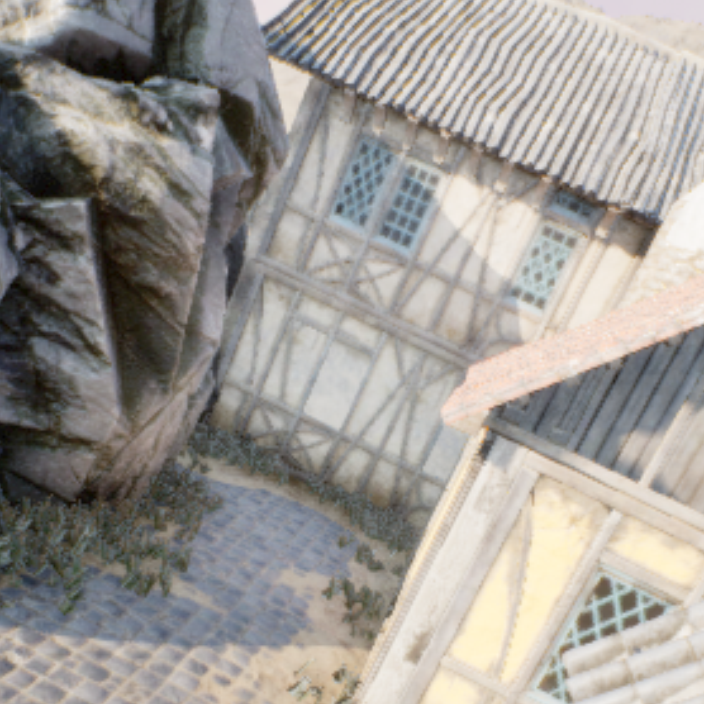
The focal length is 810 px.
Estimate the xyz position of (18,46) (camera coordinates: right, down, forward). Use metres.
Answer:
(-3.03, -2.68, 7.99)

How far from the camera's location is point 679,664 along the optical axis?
2.27 meters

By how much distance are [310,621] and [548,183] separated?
7.14 meters

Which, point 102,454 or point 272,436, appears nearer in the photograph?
point 102,454

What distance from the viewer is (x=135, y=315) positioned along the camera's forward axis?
891 centimetres

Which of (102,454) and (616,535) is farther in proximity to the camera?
(102,454)

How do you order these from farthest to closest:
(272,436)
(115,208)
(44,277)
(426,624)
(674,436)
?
(272,436) > (115,208) > (44,277) > (426,624) > (674,436)

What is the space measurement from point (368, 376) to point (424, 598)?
6.70 metres

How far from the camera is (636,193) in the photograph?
12.1m

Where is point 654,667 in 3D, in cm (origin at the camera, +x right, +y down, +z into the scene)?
(91, 95, 230)

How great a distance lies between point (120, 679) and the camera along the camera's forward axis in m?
6.23

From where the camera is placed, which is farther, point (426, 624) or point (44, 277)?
point (44, 277)

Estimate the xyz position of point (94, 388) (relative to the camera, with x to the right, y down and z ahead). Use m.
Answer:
(-2.58, 0.42, 8.19)

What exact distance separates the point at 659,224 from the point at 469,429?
6832 millimetres

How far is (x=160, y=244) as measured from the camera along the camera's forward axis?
8.65m

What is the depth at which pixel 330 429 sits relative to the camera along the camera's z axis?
1334cm

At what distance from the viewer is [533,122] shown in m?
12.9

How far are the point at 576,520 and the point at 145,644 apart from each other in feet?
12.8

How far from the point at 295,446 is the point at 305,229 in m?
3.48

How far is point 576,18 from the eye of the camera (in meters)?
15.1

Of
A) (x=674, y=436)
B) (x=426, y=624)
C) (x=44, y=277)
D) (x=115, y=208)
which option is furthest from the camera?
(x=115, y=208)

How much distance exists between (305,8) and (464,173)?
363 cm

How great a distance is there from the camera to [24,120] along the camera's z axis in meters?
8.08
